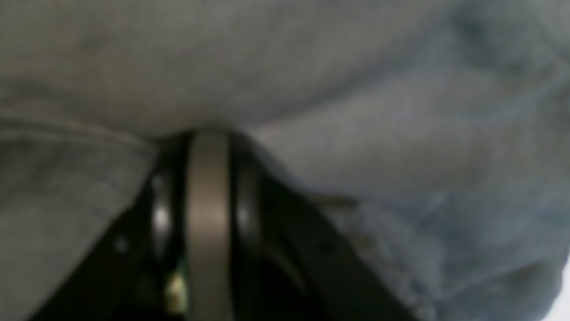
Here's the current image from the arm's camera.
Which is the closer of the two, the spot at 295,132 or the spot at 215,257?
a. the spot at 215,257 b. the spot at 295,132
a.
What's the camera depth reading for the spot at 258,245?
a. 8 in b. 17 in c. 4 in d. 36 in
c.
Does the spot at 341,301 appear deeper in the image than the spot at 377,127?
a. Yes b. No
b.
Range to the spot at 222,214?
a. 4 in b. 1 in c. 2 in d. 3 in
a.
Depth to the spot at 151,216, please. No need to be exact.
3 in
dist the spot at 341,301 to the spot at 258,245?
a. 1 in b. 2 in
a.
